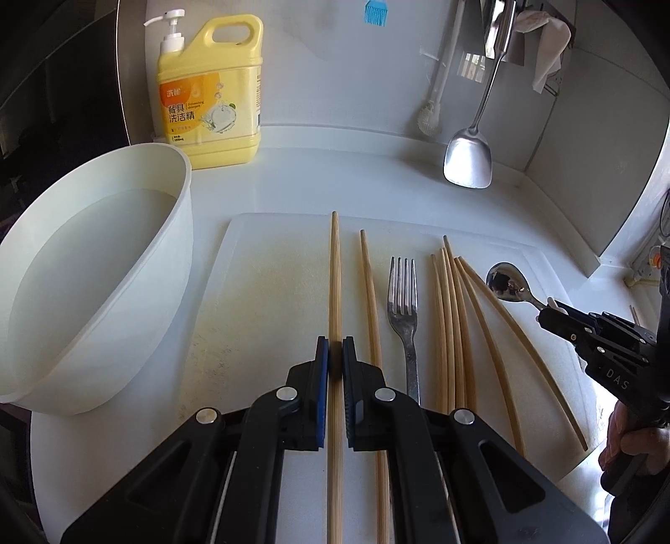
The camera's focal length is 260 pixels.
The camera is 159 mm above the countertop.
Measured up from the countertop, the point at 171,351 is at 0 mm.
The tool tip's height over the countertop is 36 mm.
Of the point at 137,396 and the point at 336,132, the point at 336,132 is higher.
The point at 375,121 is 54 mm above the countertop.
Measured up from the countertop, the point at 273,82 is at 109 mm.
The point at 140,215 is 21 mm above the countertop.
